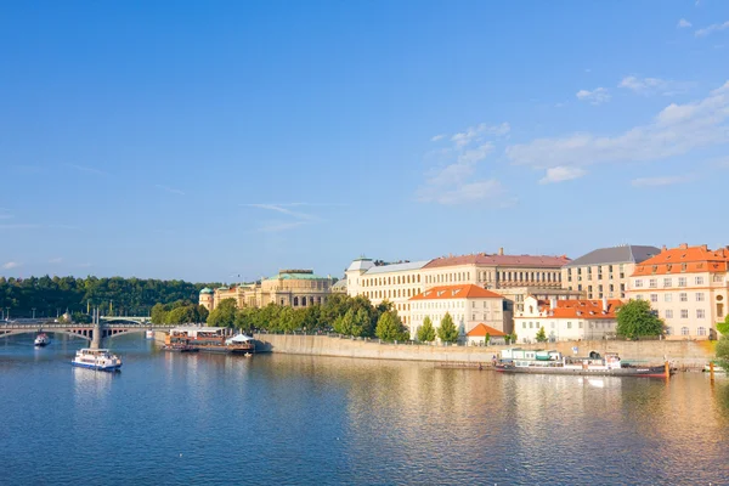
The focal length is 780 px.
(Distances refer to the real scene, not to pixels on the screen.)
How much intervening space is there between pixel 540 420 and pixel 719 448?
14604 mm

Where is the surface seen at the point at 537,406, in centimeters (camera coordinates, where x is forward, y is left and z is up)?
(7006, -1565, -1477)

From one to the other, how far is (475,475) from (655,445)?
15.1 m

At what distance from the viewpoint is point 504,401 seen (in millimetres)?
73062

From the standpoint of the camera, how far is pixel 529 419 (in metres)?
62.8

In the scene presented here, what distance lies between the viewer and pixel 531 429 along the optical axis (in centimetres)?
5859

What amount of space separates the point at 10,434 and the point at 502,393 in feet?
150

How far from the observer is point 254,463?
163 ft

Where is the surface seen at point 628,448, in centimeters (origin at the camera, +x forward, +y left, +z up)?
(5200, -1773, -1382)

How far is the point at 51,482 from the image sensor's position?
45156mm

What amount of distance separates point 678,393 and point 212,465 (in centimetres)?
4886

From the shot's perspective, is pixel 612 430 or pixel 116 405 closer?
pixel 612 430

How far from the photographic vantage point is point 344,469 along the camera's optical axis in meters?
48.2

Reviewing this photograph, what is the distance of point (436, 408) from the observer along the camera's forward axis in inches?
2726

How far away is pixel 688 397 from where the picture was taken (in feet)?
238

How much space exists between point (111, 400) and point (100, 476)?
33885 millimetres

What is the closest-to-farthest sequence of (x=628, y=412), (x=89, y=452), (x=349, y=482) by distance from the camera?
(x=349, y=482), (x=89, y=452), (x=628, y=412)

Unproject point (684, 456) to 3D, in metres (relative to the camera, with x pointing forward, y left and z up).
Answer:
(49.44, -20.42, -13.60)

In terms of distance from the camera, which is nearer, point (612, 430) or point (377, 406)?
point (612, 430)

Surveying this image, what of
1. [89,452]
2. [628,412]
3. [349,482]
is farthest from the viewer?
[628,412]

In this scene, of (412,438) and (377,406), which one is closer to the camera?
(412,438)

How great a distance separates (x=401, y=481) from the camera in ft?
147

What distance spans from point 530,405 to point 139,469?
36714mm
